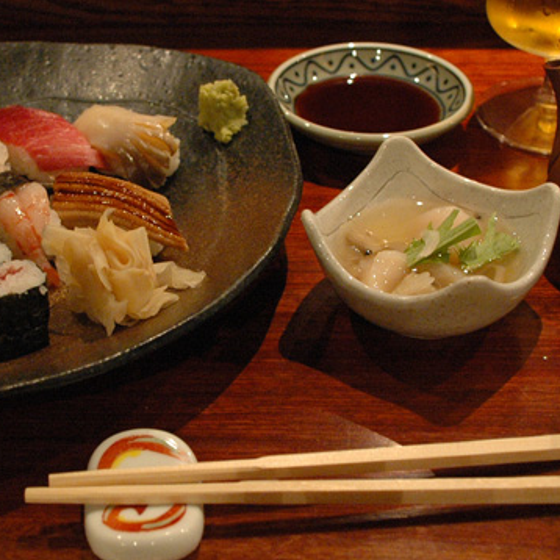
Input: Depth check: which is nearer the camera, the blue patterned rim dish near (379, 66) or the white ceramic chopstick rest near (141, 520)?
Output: Should be the white ceramic chopstick rest.
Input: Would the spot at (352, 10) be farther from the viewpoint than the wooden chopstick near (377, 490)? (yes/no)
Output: yes
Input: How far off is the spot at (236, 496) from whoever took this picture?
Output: The camera is 33.1 cm from the spot at (236, 496).
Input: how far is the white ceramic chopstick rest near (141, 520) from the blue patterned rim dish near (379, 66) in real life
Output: roughly 31.6 cm
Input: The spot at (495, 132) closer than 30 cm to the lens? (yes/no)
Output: no
